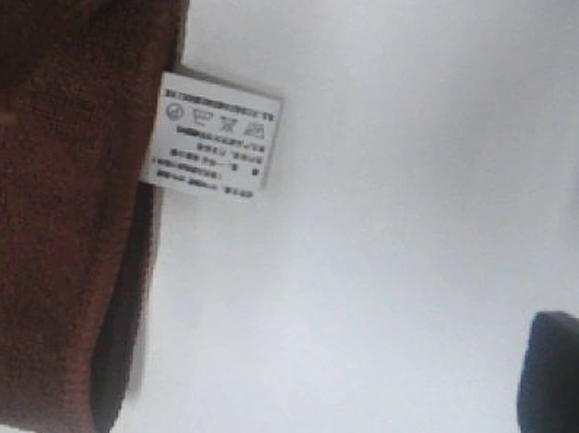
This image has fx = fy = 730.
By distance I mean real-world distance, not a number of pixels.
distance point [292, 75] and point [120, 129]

It's about 4.0 cm.

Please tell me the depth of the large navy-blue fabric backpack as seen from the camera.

I can't spot any large navy-blue fabric backpack.

